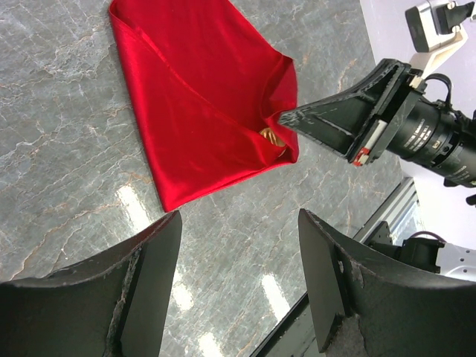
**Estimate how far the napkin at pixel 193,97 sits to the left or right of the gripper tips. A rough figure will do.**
Left 6 centimeters

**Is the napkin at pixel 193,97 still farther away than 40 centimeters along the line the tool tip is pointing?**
Nope

